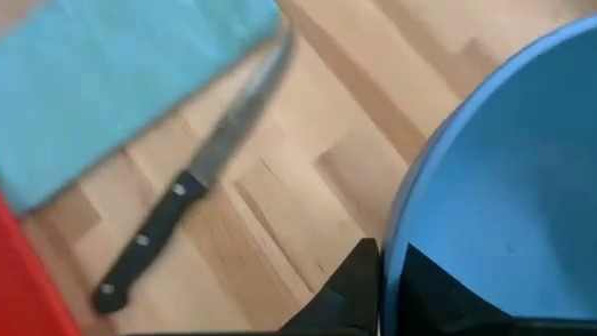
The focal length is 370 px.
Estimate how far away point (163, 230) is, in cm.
22.5
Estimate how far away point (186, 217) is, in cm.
23.3
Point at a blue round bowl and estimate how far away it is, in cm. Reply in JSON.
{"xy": [548, 202], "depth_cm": 13.2}
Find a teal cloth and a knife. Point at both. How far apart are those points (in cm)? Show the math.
Teal cloth: at (124, 44), depth ≈ 23.9 cm
Knife: at (188, 188), depth ≈ 22.2 cm
Gap in the image plane ≈ 10.6 cm
Depth gap = 23.9 − 22.2 = 1.7 cm
Distance = √(gap in the image plane² + depth gap²) = √(10.6² + 1.7²) = 10.7 cm
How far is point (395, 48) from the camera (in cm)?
21.1
